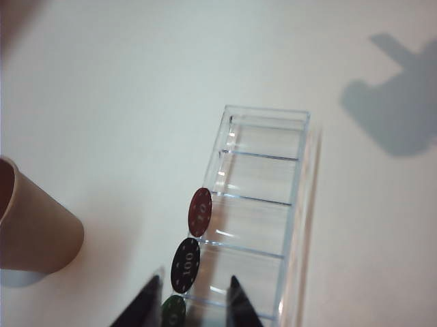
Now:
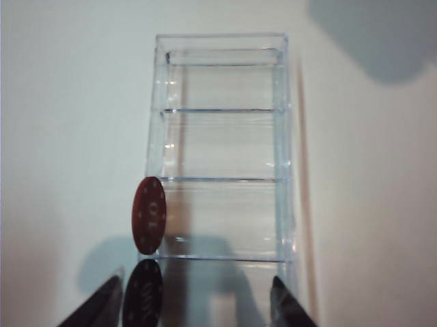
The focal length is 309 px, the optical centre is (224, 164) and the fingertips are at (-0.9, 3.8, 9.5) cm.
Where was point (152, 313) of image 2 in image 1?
[190, 275]
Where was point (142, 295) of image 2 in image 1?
[186, 258]
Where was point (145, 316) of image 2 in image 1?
[185, 273]
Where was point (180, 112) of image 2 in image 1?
[233, 153]
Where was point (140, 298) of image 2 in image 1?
[185, 258]
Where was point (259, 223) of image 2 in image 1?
[272, 232]
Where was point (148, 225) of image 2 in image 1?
[197, 217]
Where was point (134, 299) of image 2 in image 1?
[181, 256]
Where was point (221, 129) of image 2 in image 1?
[258, 167]
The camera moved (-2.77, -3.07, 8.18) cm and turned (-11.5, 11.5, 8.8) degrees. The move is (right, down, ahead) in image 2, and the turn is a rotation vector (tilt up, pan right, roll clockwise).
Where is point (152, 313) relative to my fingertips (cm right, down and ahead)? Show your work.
Match in image 1: (190, 275)
Lens distortion: small
Corrected for the turn = (190, 275) rotated by (11.5, -11.5, -8.8) degrees = (141, 220)
Shift in y = 220 - 313 = -93 px
Pixels from centre = 220 - 164 = 56 px
Depth = (focal length * move down - pixels from centre * move ahead) / shift = (309 * (-3.07) - 56 * 8.18) / (-93) = (-948.63 - 458.08) / (-93) = -1406.71 / (-93) = 15.1 cm
Right of the camera = (x - centre x) * depth / focal length = (152 - 224) * 15.1 / 309 = -3.5 cm
Down from the camera = (y - centre y) * depth / focal length = (313 - 164) * 15.1 / 309 = 7.3 cm
From the fingertips = (right, down, depth) - fingertips = (-3.5, 7.3, 15.1) - (-0.9, 3.8, 9.5) = (-2.6, 3.5, 5.6) cm
Between the fingers? no
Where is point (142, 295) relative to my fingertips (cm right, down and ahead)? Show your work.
Match in image 1: (186, 258)
Lens distortion: small
Corrected for the turn = (186, 258) rotated by (11.5, -11.5, -8.8) degrees = (134, 205)
Shift in y = 205 - 295 = -90 px
Pixels from centre = 205 - 164 = 41 px
Depth = (focal length * move down - pixels from centre * move ahead) / shift = (309 * (-3.07) - 41 * 8.18) / (-90) = (-948.63 - 335.38) / (-90) = -1284.01 / (-90) = 14.3 cm
Right of the camera = (x - centre x) * depth / focal length = (142 - 224) * 14.3 / 309 = -3.8 cm
Down from the camera = (y - centre y) * depth / focal length = (295 - 164) * 14.3 / 309 = 6.1 cm
From the fingertips = (right, down, depth) - fingertips = (-3.8, 6.1, 14.3) - (-0.9, 3.8, 9.5) = (-2.9, 2.3, 4.8) cm
Between the fingers? no
